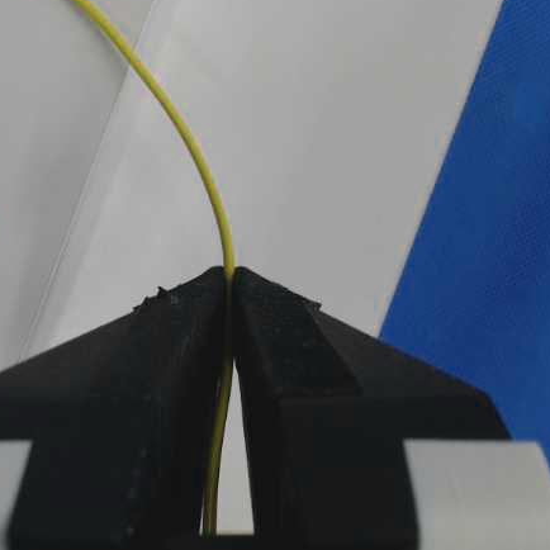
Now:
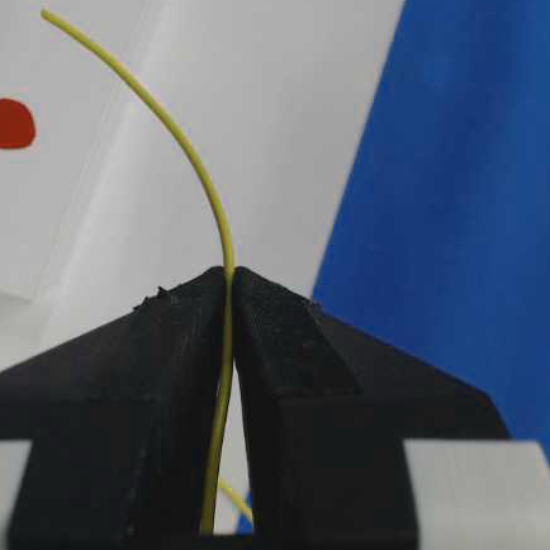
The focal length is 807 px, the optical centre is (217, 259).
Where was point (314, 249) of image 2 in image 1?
hidden
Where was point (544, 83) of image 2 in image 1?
out of view
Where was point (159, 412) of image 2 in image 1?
on the gripper
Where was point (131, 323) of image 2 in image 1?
on the gripper
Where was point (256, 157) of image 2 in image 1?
[285, 227]
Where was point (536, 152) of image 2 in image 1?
out of view
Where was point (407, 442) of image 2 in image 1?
on the gripper
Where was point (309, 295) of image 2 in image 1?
hidden
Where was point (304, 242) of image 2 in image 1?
hidden
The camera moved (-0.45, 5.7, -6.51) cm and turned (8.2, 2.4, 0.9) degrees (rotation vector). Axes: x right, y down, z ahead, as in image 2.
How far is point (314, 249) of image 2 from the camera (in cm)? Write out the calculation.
In image 1: hidden, so can't triangulate
Estimated depth ~ 28.2 cm
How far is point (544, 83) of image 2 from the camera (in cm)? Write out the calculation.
In image 1: out of view, so can't triangulate
Estimated depth ~ 30.7 cm
